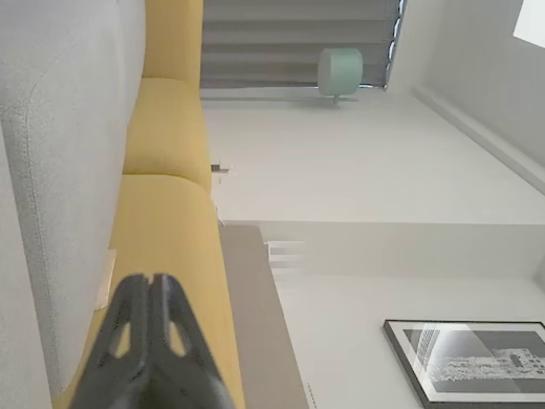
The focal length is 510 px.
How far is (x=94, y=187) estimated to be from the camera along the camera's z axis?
34.84 inches

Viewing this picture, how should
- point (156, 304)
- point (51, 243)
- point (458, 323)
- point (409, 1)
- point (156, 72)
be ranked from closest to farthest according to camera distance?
point (156, 304) < point (51, 243) < point (458, 323) < point (156, 72) < point (409, 1)

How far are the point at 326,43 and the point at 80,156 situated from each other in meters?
3.43

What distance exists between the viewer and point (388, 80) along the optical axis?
414.8cm

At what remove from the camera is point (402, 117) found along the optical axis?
365.2 cm

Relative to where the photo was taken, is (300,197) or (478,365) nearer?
(478,365)

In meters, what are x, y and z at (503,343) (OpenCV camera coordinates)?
(0.846, 0.525, 2.114)

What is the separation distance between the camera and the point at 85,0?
1.20m

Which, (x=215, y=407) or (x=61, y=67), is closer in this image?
(x=215, y=407)

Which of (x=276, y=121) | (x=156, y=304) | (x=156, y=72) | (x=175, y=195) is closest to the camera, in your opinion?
(x=156, y=304)

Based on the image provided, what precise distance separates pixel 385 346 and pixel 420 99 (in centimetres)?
244.7

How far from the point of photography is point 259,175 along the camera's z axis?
8.595 feet

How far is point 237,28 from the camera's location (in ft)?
12.38

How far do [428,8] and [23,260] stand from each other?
3985mm

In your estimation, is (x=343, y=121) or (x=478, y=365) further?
(x=343, y=121)

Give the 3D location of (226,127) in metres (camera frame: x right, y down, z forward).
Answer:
(-0.284, -0.471, 3.203)

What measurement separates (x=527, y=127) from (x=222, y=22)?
1.99 m

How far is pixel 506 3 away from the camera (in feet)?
11.04

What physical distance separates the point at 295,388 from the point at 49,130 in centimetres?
103.7

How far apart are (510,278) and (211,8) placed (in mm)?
2504

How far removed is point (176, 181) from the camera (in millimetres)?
1758

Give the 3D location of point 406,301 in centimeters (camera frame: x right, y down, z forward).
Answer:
(54.5, 41.2, 231.3)

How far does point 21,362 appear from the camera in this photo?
1.243 ft
